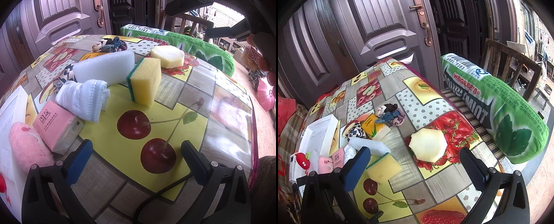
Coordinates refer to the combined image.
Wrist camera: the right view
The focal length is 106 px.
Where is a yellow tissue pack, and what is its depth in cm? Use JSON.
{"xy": [375, 125], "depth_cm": 24.8}
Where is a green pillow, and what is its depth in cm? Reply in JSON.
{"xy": [502, 110], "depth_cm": 25.4}
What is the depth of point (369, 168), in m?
0.17
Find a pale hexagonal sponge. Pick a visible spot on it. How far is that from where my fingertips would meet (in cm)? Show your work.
Where the fingertips would meet: at (415, 145), depth ~ 12.9 cm
Pale hexagonal sponge: at (428, 145), depth ~ 18.8 cm
Ahead = object depth - fingertip depth = 18.8 - 12.9 = 5.9 cm
Right of the fingertips ~ 2.3 cm
Down from the fingertips ~ 1.6 cm
Straight-line distance = sqrt(ahead**2 + right**2 + down**2) = sqrt(5.9**2 + 2.3**2 + 1.6**2) = 6.5 cm
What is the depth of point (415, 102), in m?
0.30
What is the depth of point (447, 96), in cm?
55.4
